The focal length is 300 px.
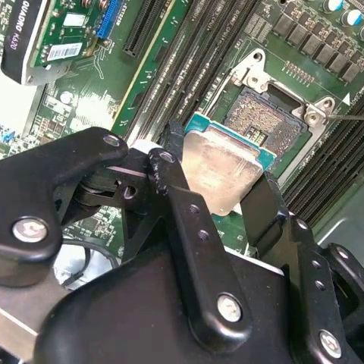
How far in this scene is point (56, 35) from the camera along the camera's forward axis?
127mm

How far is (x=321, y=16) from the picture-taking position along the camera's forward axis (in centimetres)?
17.0

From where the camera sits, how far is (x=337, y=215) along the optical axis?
0.23 m

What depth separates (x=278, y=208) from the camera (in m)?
0.12

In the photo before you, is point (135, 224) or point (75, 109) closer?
point (135, 224)

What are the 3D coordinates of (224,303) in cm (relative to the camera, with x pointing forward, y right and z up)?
(6.2, 0.9, -2.5)

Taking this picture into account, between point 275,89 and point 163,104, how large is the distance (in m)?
0.07

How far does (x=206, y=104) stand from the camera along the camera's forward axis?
0.20 meters

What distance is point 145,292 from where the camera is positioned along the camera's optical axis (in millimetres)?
63

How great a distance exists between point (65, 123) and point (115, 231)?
3.65 inches

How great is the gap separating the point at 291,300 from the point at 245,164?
2.91 inches

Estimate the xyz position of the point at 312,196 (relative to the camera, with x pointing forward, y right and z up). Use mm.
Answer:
(222, 99, -11)

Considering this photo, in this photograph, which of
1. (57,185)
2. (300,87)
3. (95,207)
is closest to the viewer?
(57,185)

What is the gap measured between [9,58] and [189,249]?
11.3cm

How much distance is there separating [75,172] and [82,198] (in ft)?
0.06

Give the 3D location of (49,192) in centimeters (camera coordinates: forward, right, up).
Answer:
(7.2, -3.1, -0.2)

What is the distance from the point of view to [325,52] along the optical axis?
0.566 feet

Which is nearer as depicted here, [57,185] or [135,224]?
[57,185]

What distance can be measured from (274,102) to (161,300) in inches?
6.42

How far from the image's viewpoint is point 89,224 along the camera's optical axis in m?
0.25

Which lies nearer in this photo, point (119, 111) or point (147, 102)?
point (119, 111)

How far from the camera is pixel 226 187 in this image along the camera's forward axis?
0.490 ft

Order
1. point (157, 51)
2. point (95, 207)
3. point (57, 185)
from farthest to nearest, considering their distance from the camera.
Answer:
point (157, 51), point (95, 207), point (57, 185)
